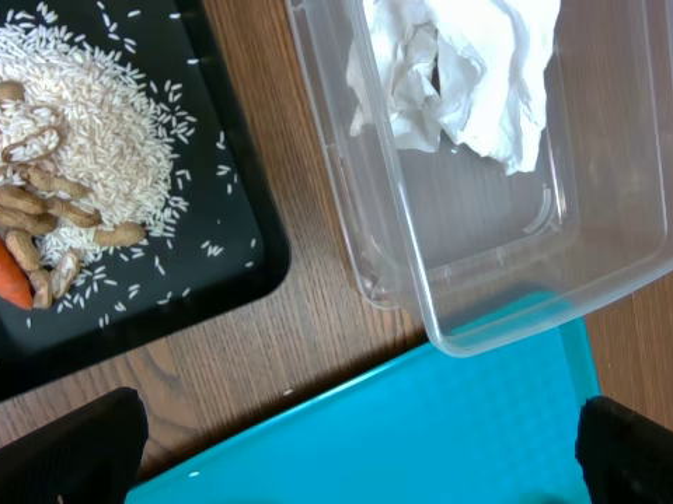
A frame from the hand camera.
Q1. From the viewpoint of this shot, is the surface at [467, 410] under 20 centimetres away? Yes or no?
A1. No.

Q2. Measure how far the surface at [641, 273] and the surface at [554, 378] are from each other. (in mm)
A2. 152 millimetres.

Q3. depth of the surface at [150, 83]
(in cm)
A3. 26.4 centimetres.

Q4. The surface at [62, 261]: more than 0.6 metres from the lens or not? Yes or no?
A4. No.

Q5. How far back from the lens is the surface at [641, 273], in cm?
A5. 25.5 centimetres.

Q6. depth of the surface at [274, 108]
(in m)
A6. 0.287 metres.

